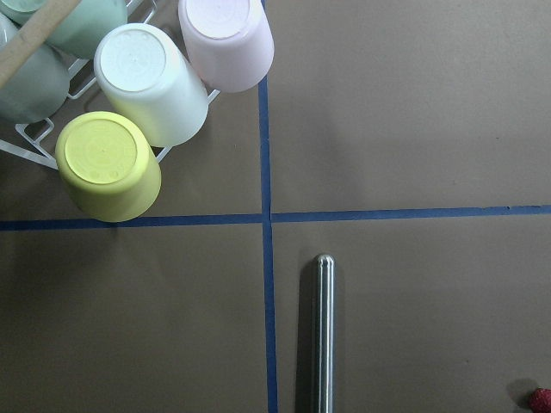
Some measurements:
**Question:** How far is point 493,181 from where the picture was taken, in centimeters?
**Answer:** Its depth is about 44 centimeters.

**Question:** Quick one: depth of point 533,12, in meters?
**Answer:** Approximately 0.46 meters.

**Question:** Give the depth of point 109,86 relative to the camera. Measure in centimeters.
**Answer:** Looks like 27 centimeters.

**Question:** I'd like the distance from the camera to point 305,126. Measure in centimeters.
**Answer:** About 43 centimeters from the camera.

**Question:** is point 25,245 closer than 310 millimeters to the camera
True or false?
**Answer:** false

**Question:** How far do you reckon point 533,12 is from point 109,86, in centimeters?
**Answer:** I'd say 47 centimeters.

